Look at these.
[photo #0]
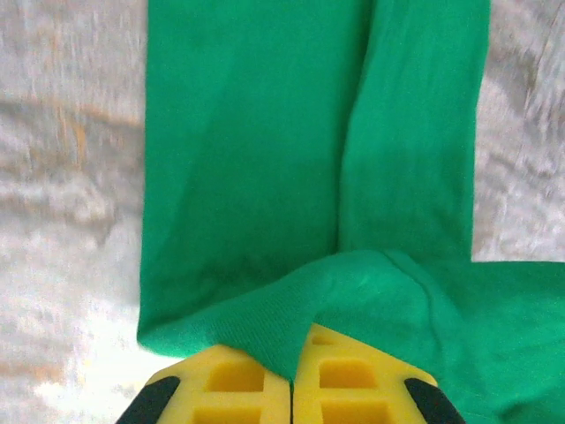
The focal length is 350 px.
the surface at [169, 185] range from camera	18.3 cm
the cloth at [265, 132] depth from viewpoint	19.9 cm
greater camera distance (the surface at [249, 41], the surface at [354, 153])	The surface at [354, 153]
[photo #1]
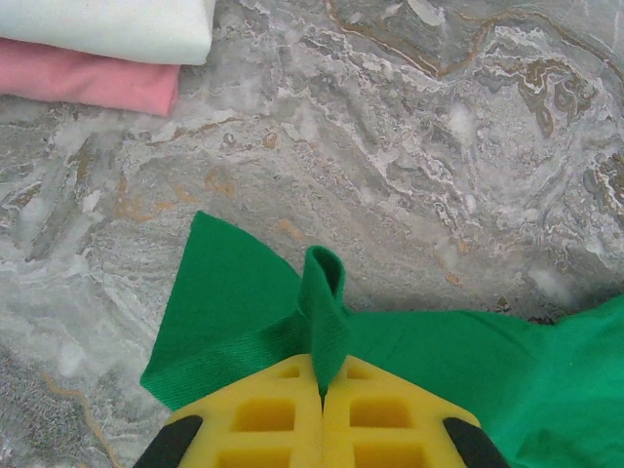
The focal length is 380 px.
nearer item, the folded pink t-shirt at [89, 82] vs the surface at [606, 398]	The folded pink t-shirt at [89, 82]
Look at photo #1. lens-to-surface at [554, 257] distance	22.7 cm
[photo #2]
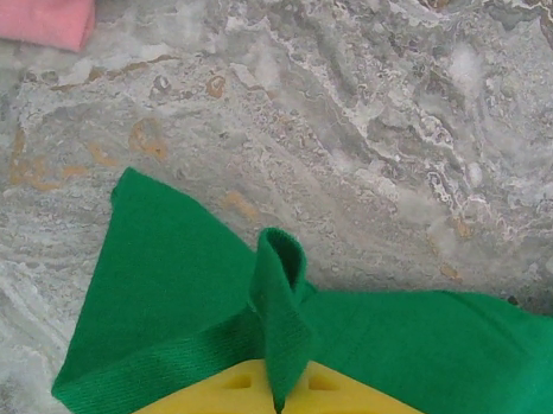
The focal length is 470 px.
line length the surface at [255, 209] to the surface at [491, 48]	13.1 cm
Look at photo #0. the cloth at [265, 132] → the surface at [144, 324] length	12.3 cm
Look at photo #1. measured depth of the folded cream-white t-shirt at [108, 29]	15.1 cm
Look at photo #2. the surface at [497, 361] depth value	19.0 cm
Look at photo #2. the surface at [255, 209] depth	18.7 cm
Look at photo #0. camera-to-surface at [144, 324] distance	18.0 cm
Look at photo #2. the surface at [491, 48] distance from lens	21.1 cm
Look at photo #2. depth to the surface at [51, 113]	17.4 cm
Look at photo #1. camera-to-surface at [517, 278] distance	22.2 cm
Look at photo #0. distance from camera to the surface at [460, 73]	24.6 cm
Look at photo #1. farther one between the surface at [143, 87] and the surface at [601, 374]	The surface at [601, 374]
